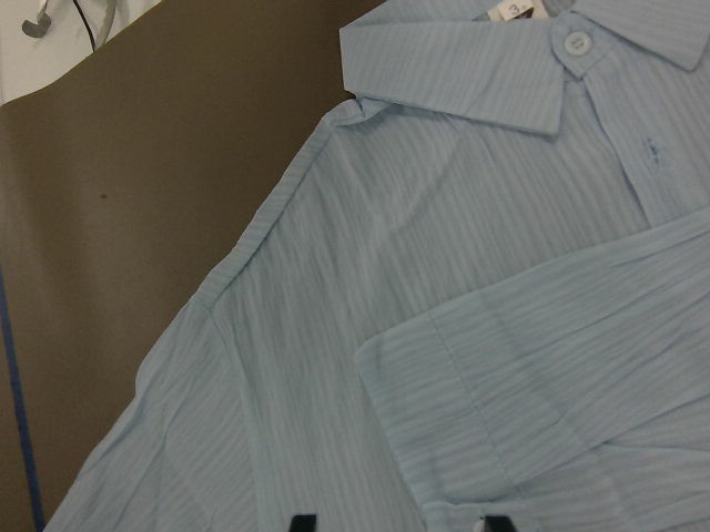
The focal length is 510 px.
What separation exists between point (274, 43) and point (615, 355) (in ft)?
0.88

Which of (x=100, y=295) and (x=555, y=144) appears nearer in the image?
(x=555, y=144)

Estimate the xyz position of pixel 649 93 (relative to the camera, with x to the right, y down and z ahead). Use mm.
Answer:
(138, -80, 241)

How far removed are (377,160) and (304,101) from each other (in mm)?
65

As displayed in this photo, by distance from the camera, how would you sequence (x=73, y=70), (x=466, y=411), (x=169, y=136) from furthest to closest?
(x=73, y=70), (x=169, y=136), (x=466, y=411)

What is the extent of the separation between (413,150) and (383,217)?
41mm

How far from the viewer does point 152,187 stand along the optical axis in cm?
35.4

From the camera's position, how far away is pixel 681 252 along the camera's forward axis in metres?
0.23

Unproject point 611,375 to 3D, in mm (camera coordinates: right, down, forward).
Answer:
(114, 50, 230)

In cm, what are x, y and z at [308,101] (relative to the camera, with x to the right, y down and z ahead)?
(-2.9, -10.0, 31.4)

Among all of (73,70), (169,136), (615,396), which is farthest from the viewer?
(73,70)

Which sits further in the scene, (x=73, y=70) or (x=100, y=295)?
(x=73, y=70)

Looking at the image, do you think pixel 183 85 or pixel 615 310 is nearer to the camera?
pixel 615 310

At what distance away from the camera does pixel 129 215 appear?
0.36 meters

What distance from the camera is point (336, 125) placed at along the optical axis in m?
0.30

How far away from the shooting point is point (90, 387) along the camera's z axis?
35.2 centimetres

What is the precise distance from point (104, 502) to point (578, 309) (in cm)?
31.3

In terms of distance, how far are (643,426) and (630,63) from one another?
0.553 ft

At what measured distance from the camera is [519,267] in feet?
0.83

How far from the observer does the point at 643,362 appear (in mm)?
226

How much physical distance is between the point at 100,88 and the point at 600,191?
355 millimetres

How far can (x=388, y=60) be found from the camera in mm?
294

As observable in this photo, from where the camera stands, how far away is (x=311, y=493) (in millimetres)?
279
